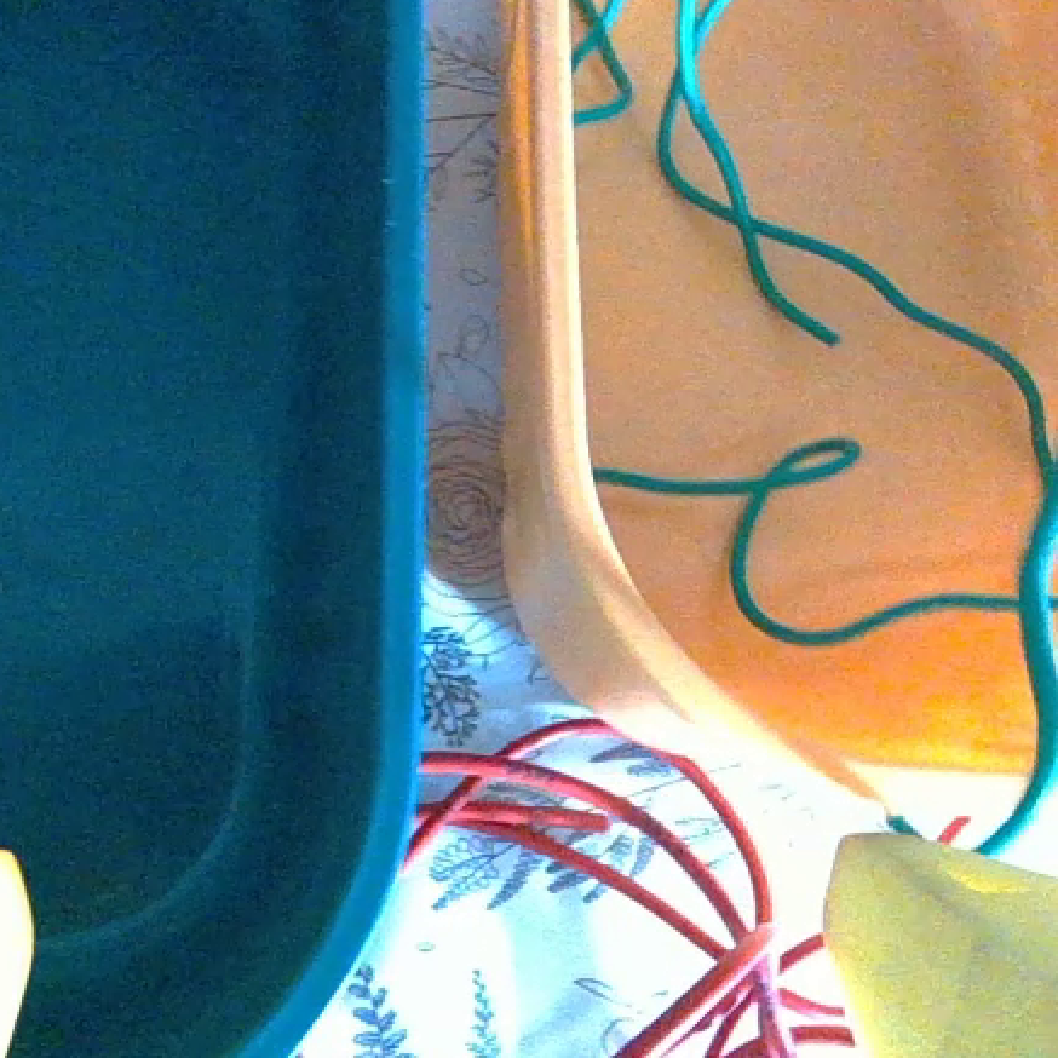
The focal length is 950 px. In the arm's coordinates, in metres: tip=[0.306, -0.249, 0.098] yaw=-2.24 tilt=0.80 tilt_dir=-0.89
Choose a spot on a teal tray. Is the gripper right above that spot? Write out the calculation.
Teal tray: at (25, 260)
Where the gripper would land: (398, 887)
Offset right in the picture ≈ -0.063 m
Offset up in the picture ≈ 0.117 m
Picture right, in the arm's axes = (cos(yaw), sin(yaw)) = (cos(-2.24), sin(-2.24)) = (-0.620, -0.784)
Picture up, in the arm's axes = (-sin(yaw), cos(yaw)) = (0.784, -0.620)
Move = offset right × picture right + offset up × picture up = -0.063 × (-0.620, -0.784) + 0.117 × (0.784, -0.620) = (0.131, -0.023) m
New position = tip + move = (0.306, -0.249) + (0.131, -0.023) = (0.437, -0.272) m
Distance to move = √(0.131² + (-0.023)²) = 0.133 m
Lined up (within 0.02 m)? 0.133 ≥ 0.02, so no
